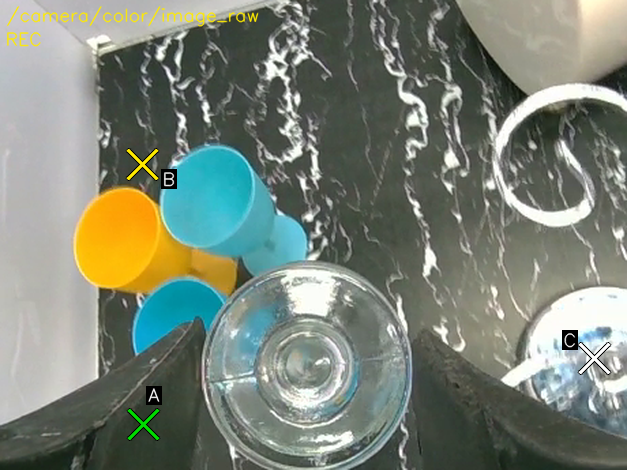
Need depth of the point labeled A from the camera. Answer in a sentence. It's 88 mm away.
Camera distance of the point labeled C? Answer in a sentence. That's 449 mm.
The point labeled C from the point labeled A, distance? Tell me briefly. Approximately 456 mm.
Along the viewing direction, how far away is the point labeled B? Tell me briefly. Around 660 mm.
